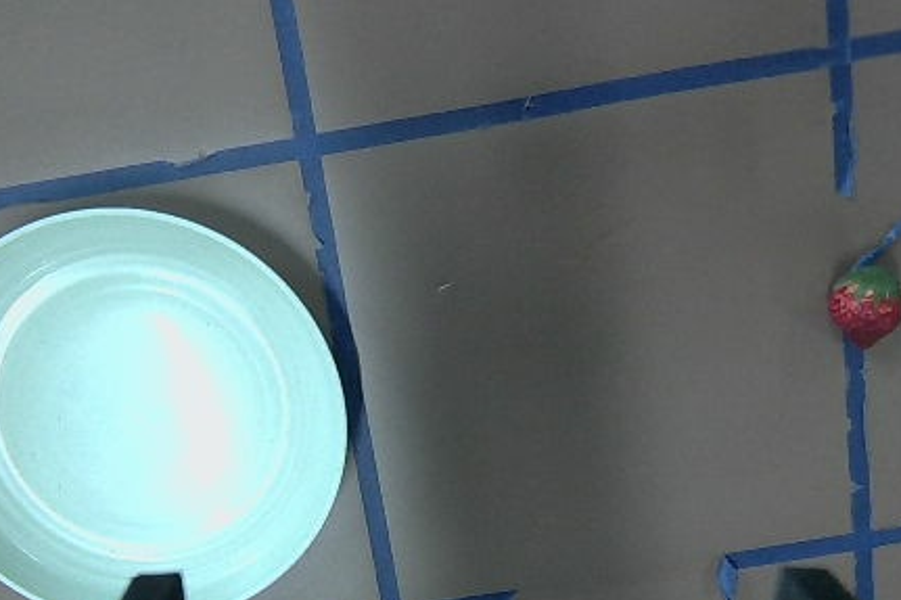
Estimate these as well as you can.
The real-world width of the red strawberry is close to 1.2 in.
